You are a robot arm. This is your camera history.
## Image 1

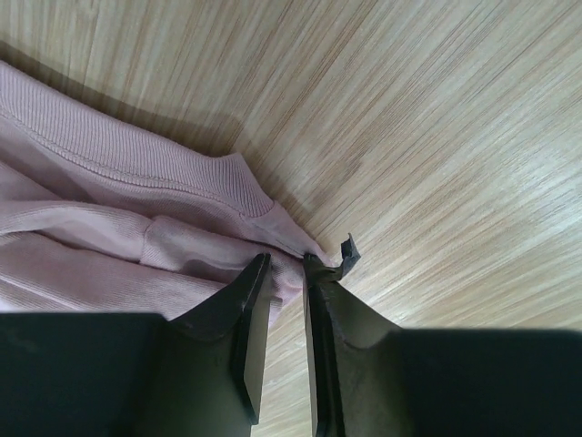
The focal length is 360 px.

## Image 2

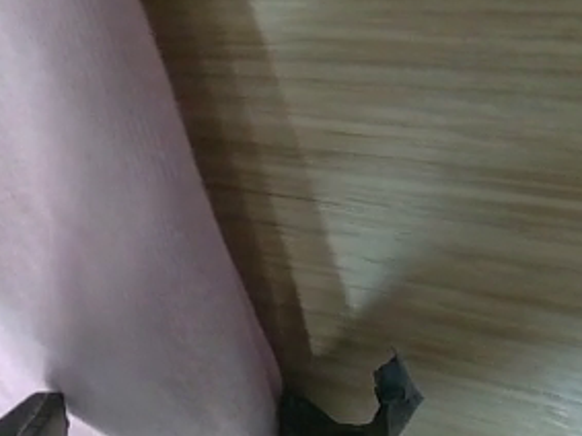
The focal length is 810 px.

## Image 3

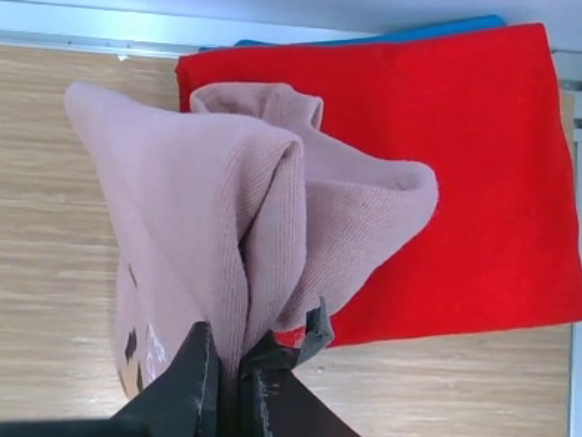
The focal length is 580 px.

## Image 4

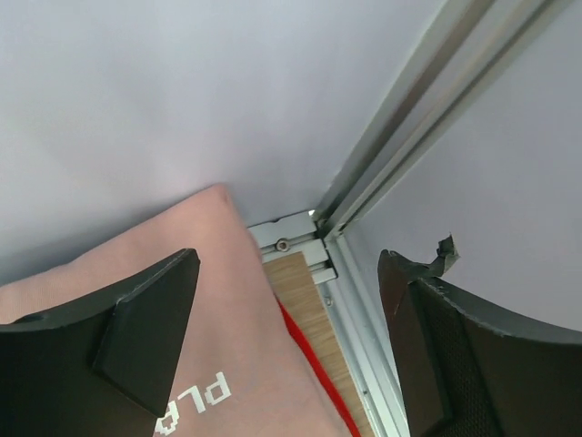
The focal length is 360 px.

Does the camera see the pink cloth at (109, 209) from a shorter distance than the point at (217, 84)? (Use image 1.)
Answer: no
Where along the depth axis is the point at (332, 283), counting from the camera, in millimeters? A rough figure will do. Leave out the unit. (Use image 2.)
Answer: 120
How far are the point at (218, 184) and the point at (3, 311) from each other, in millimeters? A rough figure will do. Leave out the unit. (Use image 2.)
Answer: 48
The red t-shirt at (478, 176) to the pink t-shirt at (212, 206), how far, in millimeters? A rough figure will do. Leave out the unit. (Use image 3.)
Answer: 288
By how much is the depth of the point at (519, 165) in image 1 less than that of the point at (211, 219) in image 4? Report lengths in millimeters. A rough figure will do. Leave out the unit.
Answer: 111
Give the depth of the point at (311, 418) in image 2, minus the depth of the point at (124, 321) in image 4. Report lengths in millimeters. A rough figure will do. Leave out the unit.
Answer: 39
